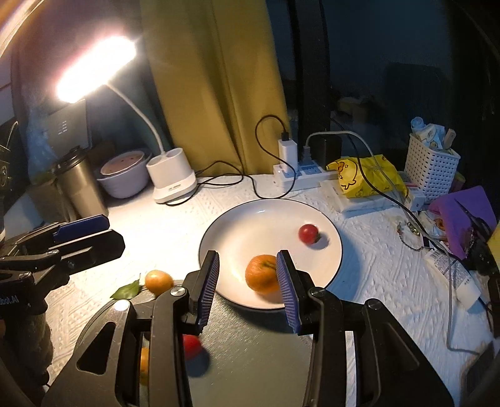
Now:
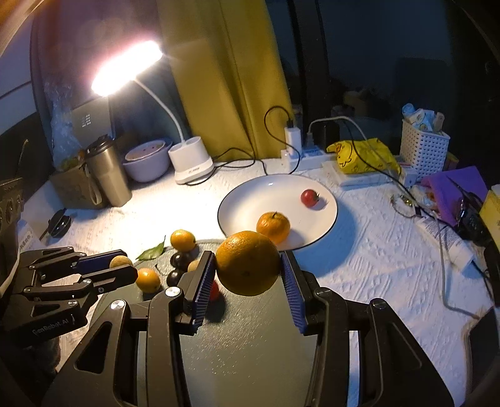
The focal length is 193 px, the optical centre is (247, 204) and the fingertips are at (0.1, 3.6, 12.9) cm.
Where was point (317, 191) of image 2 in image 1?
[318, 226]
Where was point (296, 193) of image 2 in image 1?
[293, 224]
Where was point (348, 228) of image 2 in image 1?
[352, 268]
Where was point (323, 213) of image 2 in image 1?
[326, 254]
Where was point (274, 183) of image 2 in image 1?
[266, 211]
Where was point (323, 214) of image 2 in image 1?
[325, 256]
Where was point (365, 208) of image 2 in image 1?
[370, 241]
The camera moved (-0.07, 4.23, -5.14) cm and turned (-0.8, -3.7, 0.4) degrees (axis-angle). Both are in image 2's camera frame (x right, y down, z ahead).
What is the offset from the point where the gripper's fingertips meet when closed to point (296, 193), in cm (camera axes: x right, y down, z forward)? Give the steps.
Same point in image 1: (293, 224)
Lens distortion: small
Corrected for the turn = (293, 224) rotated by (0.8, 3.7, -0.4) degrees = (306, 221)
Parallax in y = 221 − 193 = 28 px
Pixels from centre = 221 − 204 = 17 px
Depth = (focal length × move down − pixels from centre × move ahead) ÷ parallax = (193 × 4.23 − 17 × (-5.14)) ÷ 28 = (816.39 − (-87.38)) ÷ 28 = 903.77 ÷ 28 = 32.3 cm
Right of the camera ≈ 8.4 cm
Down from the camera ≈ -2.0 cm
Offset = (right, down, depth) − fingertips = (8.4, -2.0, 32.3) − (0.1, 3.6, 12.9) = (8.3, -5.6, 19.4) cm
Between the fingers? no
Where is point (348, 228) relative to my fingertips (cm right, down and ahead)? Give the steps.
Same point in image 1: (352, 268)
Lens distortion: too large to triangulate
Depth ≈ 25.4 cm
Right of the camera ≈ 14.8 cm
Down from the camera ≈ 3.4 cm
Offset = (right, down, depth) − fingertips = (14.8, 3.4, 25.4) − (0.1, 3.6, 12.9) = (14.7, -0.2, 12.5) cm
Between the fingers? no
